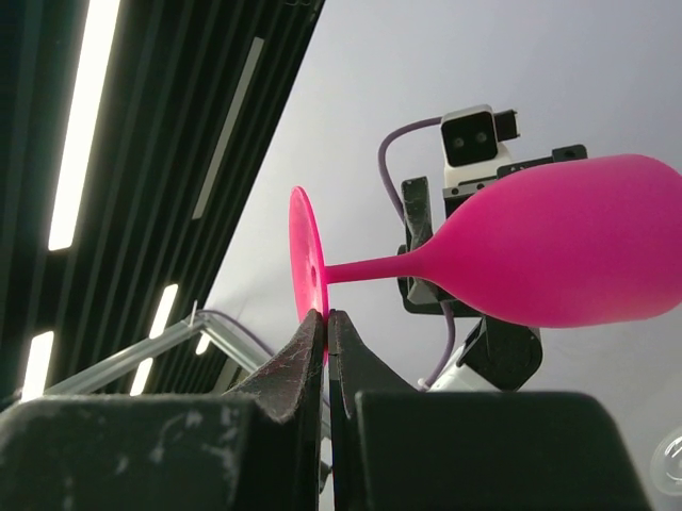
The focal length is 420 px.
Query: Compared with the surface at x=356, y=33, is the surface at x=140, y=336 closer to the camera?
A) No
B) Yes
Result: A) No
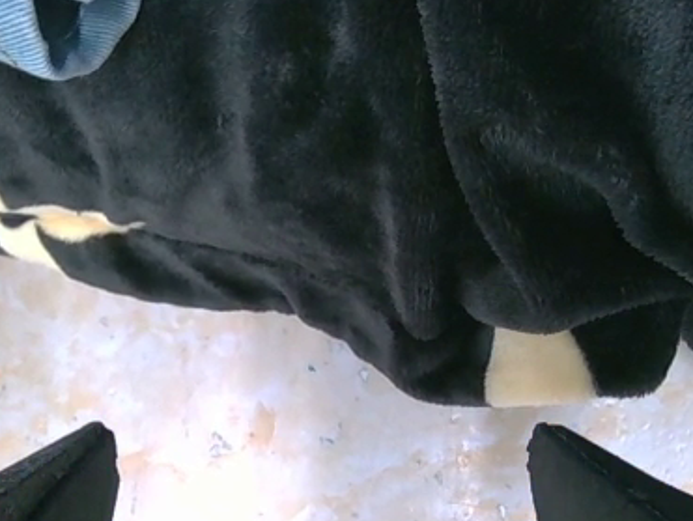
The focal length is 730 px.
Query: Compared with the surface at x=342, y=189, is the surface at x=482, y=473 closer to the camera?
A) Yes
B) No
Result: B) No
